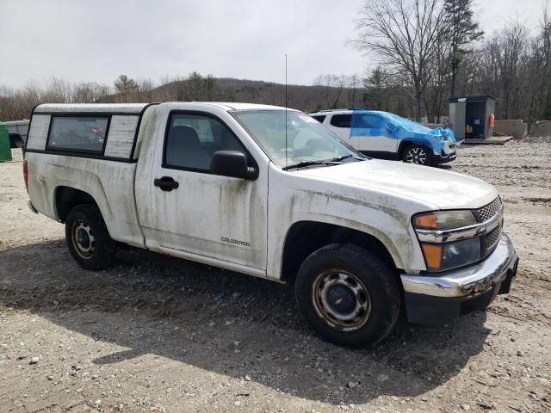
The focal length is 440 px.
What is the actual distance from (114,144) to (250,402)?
3.02 m

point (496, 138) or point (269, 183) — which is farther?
point (496, 138)

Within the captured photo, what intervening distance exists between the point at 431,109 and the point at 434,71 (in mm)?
3441

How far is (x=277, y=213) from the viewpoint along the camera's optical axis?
347cm

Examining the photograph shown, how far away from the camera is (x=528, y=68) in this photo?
38.4m

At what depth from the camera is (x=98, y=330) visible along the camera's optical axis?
12.4 ft

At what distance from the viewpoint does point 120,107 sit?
4.69m

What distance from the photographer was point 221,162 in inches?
136

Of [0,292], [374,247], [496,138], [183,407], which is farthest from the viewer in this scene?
[496,138]

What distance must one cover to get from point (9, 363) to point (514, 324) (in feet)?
13.2

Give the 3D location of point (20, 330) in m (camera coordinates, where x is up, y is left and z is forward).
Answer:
(-1.08, 2.21, 3.82)

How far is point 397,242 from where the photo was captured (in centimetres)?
300

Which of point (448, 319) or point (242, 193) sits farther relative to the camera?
point (242, 193)

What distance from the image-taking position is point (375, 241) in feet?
11.1

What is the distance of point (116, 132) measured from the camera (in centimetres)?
461

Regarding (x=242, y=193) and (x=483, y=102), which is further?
(x=483, y=102)

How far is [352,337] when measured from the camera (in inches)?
130

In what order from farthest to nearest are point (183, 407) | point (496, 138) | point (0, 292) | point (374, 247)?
1. point (496, 138)
2. point (0, 292)
3. point (374, 247)
4. point (183, 407)

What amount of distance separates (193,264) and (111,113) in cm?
196

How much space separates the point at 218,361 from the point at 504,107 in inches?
1694

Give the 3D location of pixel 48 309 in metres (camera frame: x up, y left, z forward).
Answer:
(-0.99, 2.19, 4.25)

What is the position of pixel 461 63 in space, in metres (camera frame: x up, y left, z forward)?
(12.65, -16.45, 38.88)

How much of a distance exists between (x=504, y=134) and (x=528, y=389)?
25078mm
